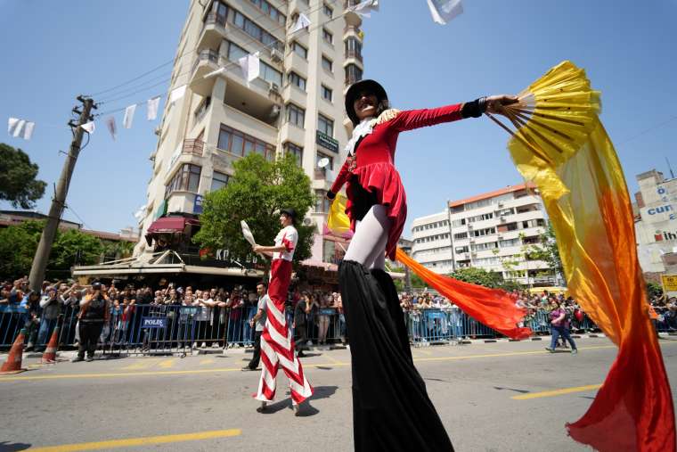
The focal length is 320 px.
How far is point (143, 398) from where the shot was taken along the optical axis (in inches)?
160

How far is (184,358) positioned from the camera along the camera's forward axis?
7840mm

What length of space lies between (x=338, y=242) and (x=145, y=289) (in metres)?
14.6

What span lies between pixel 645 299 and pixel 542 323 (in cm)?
1681

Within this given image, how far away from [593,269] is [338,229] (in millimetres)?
2253

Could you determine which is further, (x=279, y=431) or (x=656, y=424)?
(x=279, y=431)

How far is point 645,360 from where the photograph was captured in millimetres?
1614

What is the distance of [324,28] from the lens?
30.6 metres

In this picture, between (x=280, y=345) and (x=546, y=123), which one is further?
(x=280, y=345)

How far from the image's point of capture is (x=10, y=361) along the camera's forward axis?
5.56 m

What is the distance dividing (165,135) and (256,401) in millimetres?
34359

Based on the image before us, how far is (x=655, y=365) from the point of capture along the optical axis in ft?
5.18

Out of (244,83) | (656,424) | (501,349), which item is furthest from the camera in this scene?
(244,83)

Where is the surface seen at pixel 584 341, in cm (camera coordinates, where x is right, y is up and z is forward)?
(1000, -470, 1291)

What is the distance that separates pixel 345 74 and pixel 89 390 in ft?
105

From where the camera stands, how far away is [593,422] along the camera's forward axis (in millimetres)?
1762

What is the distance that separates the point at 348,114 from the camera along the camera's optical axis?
2652 mm

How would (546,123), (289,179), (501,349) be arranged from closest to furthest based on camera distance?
(546,123) → (501,349) → (289,179)

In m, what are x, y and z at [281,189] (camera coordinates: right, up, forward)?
(-2.89, 1.84, 16.02)

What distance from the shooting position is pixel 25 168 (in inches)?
1378

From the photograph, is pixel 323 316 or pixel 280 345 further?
pixel 323 316

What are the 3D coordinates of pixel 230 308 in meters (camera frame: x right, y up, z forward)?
(-3.56, -2.69, 10.45)

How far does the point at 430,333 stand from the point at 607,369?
6481mm
